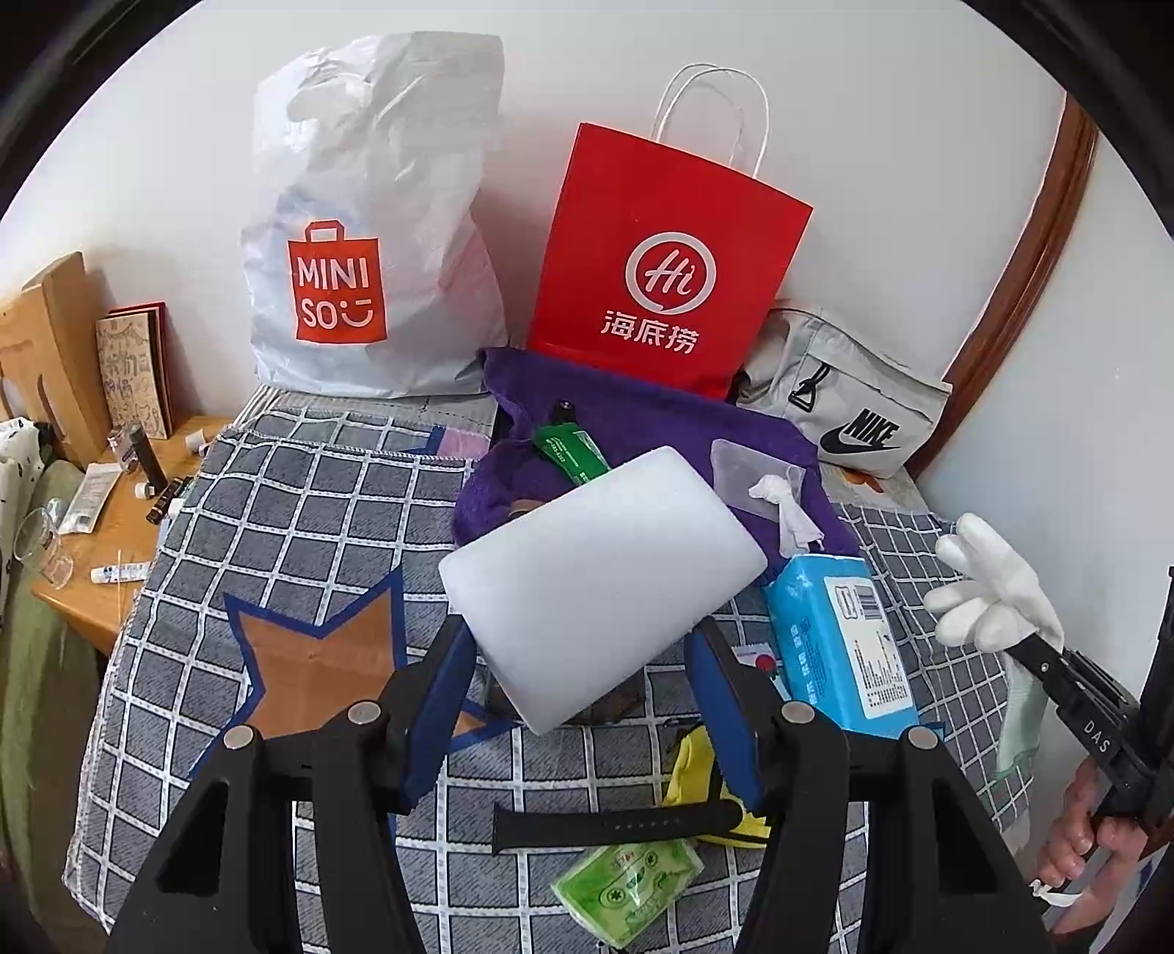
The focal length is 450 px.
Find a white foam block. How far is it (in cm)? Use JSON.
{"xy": [585, 588], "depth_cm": 11.0}
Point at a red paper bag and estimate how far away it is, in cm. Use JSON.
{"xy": [670, 249], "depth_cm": 35.0}
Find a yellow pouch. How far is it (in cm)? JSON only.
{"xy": [695, 780], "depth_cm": 22.0}
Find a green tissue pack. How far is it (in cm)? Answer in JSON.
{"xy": [617, 889], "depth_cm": 17.1}
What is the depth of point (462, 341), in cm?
36.2
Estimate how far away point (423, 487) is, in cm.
33.8
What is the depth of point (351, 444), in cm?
34.4
